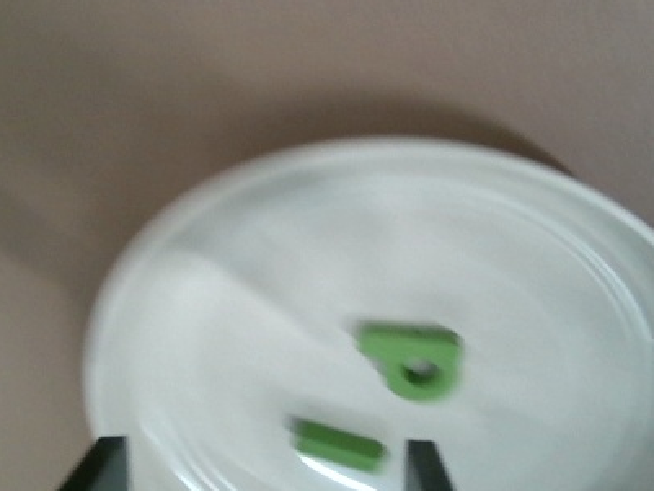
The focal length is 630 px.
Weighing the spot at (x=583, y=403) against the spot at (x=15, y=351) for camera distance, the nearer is the spot at (x=583, y=403).
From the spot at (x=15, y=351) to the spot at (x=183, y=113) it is 11.9 centimetres.
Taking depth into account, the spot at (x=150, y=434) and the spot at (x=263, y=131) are 11.9 centimetres apart.
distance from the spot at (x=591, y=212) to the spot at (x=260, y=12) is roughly 10.2 centimetres
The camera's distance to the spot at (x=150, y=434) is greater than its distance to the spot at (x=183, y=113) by 4.3 centimetres.
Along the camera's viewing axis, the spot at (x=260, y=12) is 16.8 centimetres out.
